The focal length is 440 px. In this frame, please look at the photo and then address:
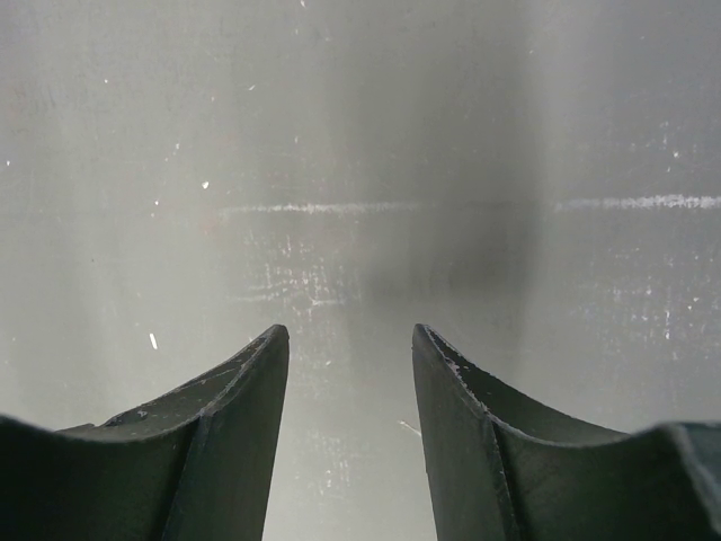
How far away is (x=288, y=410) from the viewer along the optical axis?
0.201 m

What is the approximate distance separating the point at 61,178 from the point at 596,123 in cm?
23.7

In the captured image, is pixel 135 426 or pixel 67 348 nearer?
pixel 135 426

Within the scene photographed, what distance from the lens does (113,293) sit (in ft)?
0.739

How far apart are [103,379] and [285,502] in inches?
4.90

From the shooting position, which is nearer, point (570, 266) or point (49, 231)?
point (570, 266)

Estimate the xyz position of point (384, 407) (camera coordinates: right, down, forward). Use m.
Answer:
(0.010, 0.055, 0.182)

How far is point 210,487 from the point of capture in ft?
0.225

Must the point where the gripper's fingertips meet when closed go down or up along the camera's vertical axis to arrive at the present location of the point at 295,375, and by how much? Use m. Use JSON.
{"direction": "down", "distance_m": 0.024}

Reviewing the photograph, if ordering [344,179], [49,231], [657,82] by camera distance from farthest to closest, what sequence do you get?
1. [49,231]
2. [344,179]
3. [657,82]

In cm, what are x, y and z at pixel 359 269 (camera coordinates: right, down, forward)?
(0.0, -0.2, 17.0)

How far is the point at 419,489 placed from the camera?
18.6 cm

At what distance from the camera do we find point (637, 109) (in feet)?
0.407

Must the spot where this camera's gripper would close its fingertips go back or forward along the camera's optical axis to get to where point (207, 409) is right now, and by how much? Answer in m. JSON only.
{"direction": "back", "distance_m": 0.070}

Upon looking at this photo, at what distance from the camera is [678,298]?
13.2 cm

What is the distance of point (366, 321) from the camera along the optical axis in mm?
174

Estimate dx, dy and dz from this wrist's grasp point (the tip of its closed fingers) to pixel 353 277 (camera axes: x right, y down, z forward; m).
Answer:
(0.001, -0.019, 0.022)

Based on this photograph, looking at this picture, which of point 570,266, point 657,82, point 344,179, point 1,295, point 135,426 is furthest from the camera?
point 1,295

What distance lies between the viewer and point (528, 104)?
0.134m

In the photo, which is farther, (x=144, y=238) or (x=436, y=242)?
(x=144, y=238)

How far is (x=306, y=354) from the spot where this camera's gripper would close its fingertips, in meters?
0.047

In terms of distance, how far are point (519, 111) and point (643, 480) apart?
122mm

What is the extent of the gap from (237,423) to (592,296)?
116 mm

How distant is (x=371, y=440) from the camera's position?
18.8cm

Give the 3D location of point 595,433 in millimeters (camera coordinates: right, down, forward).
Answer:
(35, 24, 65)

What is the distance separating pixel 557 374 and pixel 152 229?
181 mm
